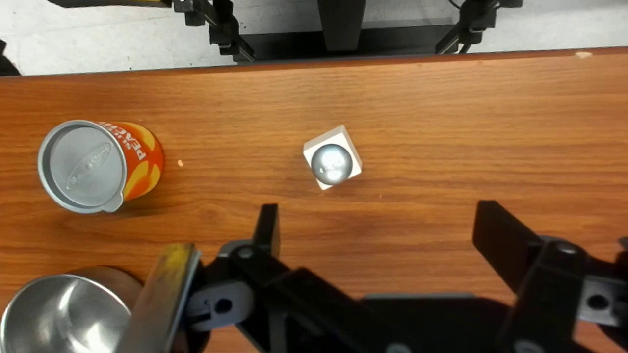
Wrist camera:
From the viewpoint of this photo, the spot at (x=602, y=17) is 35.4 in away.
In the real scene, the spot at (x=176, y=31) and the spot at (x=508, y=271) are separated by 42.3 in, point to point.
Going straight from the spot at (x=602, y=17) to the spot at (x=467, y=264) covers 38.2 in.
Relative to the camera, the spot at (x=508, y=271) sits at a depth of 5.3 in.
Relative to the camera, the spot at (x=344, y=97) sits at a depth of 11.0 in.
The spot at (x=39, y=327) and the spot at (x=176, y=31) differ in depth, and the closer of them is the spot at (x=39, y=327).
